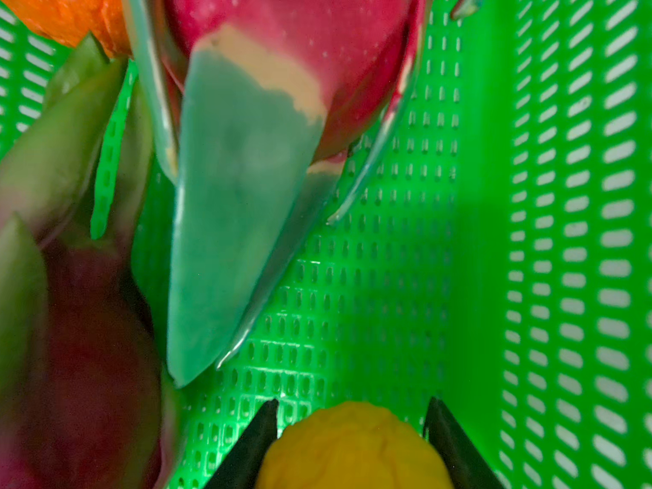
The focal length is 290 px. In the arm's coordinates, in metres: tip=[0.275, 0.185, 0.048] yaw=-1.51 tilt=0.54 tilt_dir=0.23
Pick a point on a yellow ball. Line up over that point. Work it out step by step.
Yellow ball: at (351, 458)
Where the gripper would land: (350, 415)
Offset right in the picture ≈ 0.003 m
Offset up in the picture ≈ 0.004 m
Picture right, in the arm's axes = (cos(yaw), sin(yaw)) = (cos(-1.51), sin(-1.51)) = (0.061, -0.998)
Picture up, in the arm's axes = (-sin(yaw), cos(yaw)) = (0.998, 0.061)
Move = offset right × picture right + offset up × picture up = 0.003 × (0.061, -0.998) + 0.004 × (0.998, 0.061) = (0.004, -0.003) m
Target = tip + move = (0.275, 0.185) + (0.004, -0.003) = (0.279, 0.182) m
Length of the move = √(0.004² + (-0.003)²) = 0.005 m
Lined up already (within 0.02 m)? 0.005 < 0.02, so yes
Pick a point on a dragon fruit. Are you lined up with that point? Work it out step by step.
Dragon fruit: at (64, 427)
Where the gripper would land: (350, 415)
Offset right in the picture ≈ -0.068 m
Offset up in the picture ≈ 0.008 m, ignoring height (the point only appears below the landing spot because of the viewpoint)
Picture right, in the arm's axes = (cos(yaw), sin(yaw)) = (cos(-1.51), sin(-1.51)) = (0.061, -0.998)
Picture up, in the arm's axes = (-sin(yaw), cos(yaw)) = (0.998, 0.061)
Move = offset right × picture right + offset up × picture up = -0.068 × (0.061, -0.998) + 0.008 × (0.998, 0.061) = (0.004, 0.068) m
Target = tip + move = (0.275, 0.185) + (0.004, 0.068) = (0.279, 0.253) m
Length of the move = √(0.004² + 0.068²) = 0.068 m
Lined up (within 0.02 m)? 0.068 ≥ 0.02, so no
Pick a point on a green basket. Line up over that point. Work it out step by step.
Green basket: at (535, 279)
Where the gripper would land: (350, 415)
Offset right in the picture ≈ 0.065 m
Offset up in the picture ≈ 0.040 m
Picture right, in the arm's axes = (cos(yaw), sin(yaw)) = (cos(-1.51), sin(-1.51)) = (0.061, -0.998)
Picture up, in the arm's axes = (-sin(yaw), cos(yaw)) = (0.998, 0.061)
Move = offset right × picture right + offset up × picture up = 0.065 × (0.061, -0.998) + 0.040 × (0.998, 0.061) = (0.044, -0.062) m
Target = tip + move = (0.275, 0.185) + (0.044, -0.062) = (0.319, 0.123) m
Length of the move = √(0.044² + (-0.062)²) = 0.076 m
Lined up already (within 0.02 m)? 0.076 ≥ 0.02, so no
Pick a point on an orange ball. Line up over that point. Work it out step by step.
Orange ball: at (61, 20)
Where the gripper would land: (350, 415)
Offset right in the picture ≈ -0.100 m
Offset up in the picture ≈ 0.126 m
Picture right, in the arm's axes = (cos(yaw), sin(yaw)) = (cos(-1.51), sin(-1.51)) = (0.061, -0.998)
Picture up, in the arm's axes = (-sin(yaw), cos(yaw)) = (0.998, 0.061)
Move = offset right × picture right + offset up × picture up = -0.100 × (0.061, -0.998) + 0.126 × (0.998, 0.061) = (0.120, 0.107) m
Target = tip + move = (0.275, 0.185) + (0.120, 0.107) = (0.395, 0.292) m
Length of the move = √(0.120² + 0.107²) = 0.161 m
Lined up already (within 0.02 m)? 0.161 ≥ 0.02, so no
